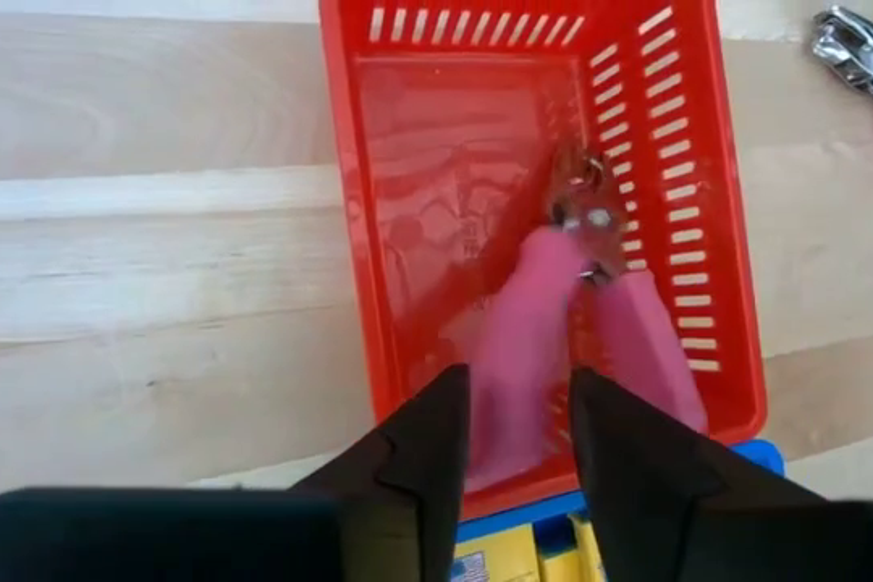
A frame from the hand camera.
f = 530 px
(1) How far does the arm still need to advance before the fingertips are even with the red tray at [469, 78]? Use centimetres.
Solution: 10.8
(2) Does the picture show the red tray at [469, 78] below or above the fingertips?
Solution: above
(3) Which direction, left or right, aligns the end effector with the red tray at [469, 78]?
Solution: left
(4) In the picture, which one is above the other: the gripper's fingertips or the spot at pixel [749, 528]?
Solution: the gripper's fingertips
